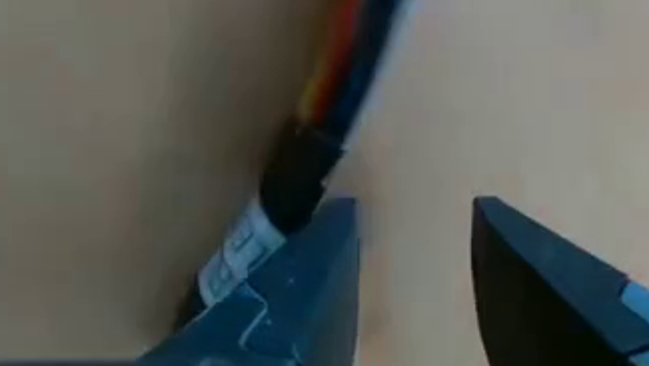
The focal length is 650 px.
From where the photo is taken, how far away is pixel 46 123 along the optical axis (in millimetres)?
89

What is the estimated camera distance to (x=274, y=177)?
0.340ft

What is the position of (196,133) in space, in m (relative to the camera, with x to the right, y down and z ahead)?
(-0.019, -0.008, 0.097)

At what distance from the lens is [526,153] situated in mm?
121

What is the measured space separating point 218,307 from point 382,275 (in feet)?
0.18

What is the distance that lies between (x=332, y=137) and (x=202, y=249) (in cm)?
2.7

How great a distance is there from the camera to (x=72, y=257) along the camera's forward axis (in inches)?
3.84

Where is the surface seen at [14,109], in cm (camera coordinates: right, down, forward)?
(-4.1, -1.0, 8.7)

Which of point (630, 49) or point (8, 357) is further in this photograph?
point (630, 49)

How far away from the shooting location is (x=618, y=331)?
2.47 inches

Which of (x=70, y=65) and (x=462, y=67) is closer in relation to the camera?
(x=70, y=65)

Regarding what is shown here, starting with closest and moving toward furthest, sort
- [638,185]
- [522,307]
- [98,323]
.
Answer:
[522,307]
[98,323]
[638,185]

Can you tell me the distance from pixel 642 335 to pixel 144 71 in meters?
0.07

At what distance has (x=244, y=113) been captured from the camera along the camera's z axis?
0.10 meters

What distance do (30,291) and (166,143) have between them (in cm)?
2.9

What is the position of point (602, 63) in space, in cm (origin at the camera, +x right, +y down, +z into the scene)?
(5.3, -2.3, 12.0)

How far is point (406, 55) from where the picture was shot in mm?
104

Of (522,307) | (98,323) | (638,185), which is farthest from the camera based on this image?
(638,185)

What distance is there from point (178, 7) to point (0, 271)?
45mm

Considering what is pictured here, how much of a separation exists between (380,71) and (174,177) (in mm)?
36

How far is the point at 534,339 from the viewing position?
7.8cm

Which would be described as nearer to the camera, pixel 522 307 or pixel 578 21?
pixel 522 307

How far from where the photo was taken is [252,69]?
96 mm
